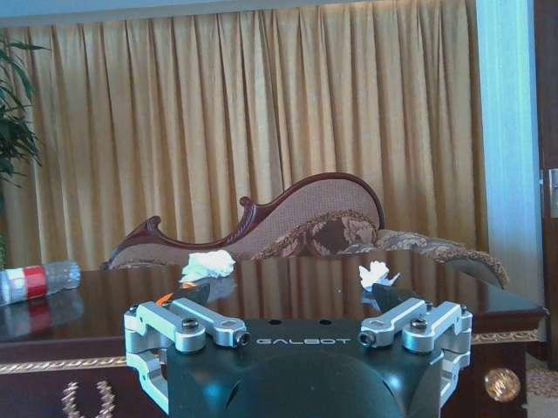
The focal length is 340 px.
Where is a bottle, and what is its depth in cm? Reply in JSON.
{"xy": [23, 283], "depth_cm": 61.3}
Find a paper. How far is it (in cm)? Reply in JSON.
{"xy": [214, 263], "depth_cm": 70.2}
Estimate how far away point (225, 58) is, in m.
2.51
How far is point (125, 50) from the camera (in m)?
2.52
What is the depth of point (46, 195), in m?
2.57
